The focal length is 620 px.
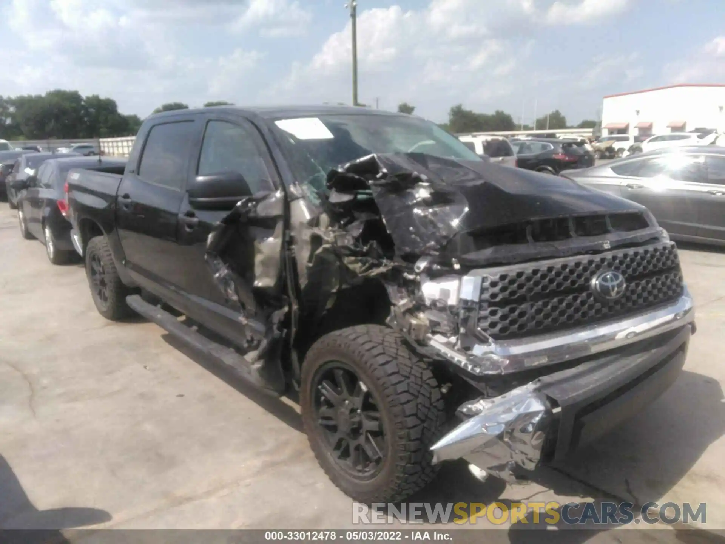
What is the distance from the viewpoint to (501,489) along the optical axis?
3203 mm

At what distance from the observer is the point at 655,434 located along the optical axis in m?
3.70

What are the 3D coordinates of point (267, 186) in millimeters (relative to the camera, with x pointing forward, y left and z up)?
(3463, 528, 473)

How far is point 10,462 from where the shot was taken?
3.57m

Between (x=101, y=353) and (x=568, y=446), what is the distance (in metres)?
4.12

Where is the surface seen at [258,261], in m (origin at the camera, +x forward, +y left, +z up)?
(3.33, 0.55, 0.06)

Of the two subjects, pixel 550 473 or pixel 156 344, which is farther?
pixel 156 344

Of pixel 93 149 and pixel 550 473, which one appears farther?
pixel 93 149

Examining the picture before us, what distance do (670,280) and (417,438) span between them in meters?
1.55

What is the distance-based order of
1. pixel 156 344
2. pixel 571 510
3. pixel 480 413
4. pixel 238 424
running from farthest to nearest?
pixel 156 344 → pixel 238 424 → pixel 571 510 → pixel 480 413

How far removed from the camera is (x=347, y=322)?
323 centimetres

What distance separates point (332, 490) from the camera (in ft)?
10.5

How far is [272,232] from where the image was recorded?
327 centimetres

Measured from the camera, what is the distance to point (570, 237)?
287 centimetres

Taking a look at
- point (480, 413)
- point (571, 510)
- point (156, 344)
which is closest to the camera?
point (480, 413)

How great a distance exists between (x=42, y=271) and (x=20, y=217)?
12.0 ft

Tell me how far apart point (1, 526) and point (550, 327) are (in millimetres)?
2747

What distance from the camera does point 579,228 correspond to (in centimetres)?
293

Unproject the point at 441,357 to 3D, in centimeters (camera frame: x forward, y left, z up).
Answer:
(261, -33, -36)

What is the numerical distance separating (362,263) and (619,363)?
1.23 metres

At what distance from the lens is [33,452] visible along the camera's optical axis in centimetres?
368

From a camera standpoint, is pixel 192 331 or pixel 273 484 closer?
pixel 273 484

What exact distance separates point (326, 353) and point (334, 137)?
1.43 meters
